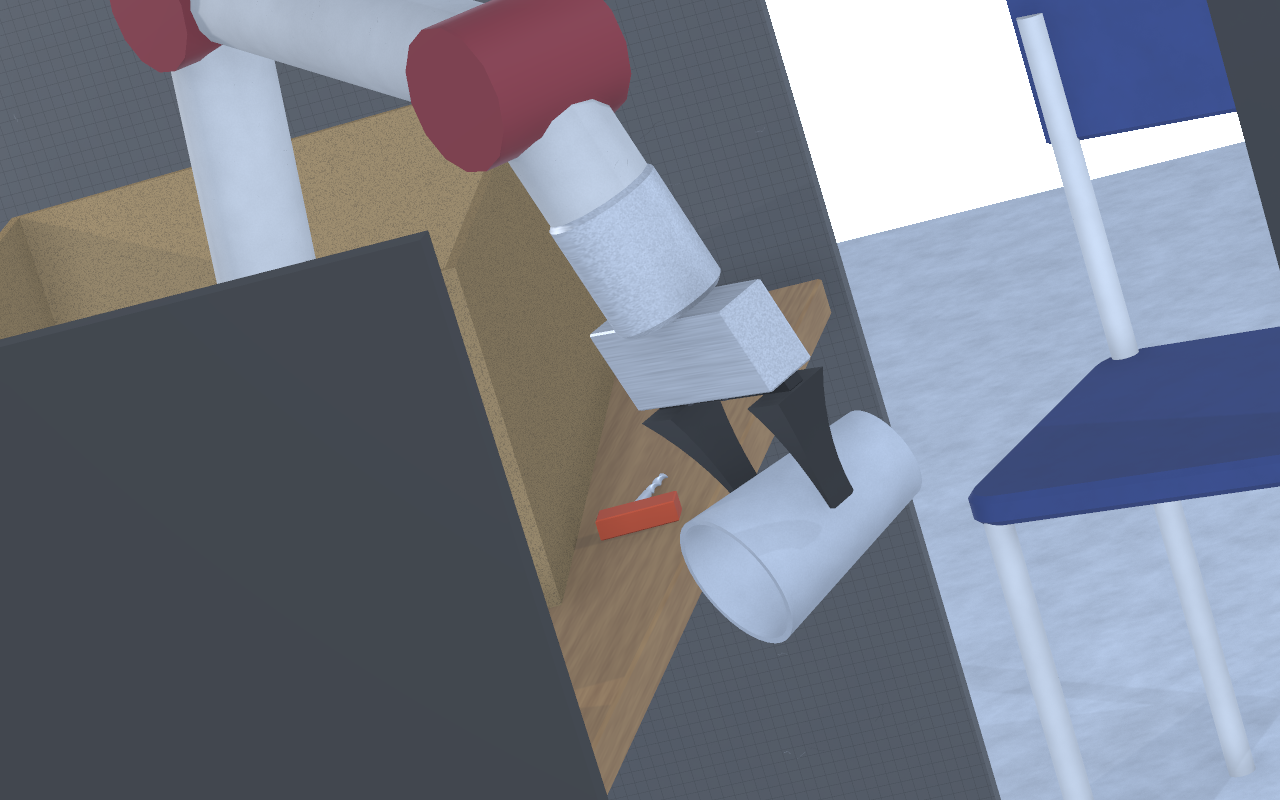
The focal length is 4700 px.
Question: Of the block located at (x=638, y=515) and pixel (x=378, y=649), which sits deeper in the scene?
Answer: That's the block located at (x=638, y=515).

Question: What depth would a depth sensor at the camera report for the cup located at (x=795, y=531)?
Answer: It's 225 cm away.

Question: How distant is the cup located at (x=795, y=531) from pixel (x=285, y=703)?
Answer: About 41 cm, straight-line.

Question: Is pixel (x=285, y=703) farther from the camera than pixel (x=594, y=315), or is it the other way around?
Answer: I think pixel (x=594, y=315).

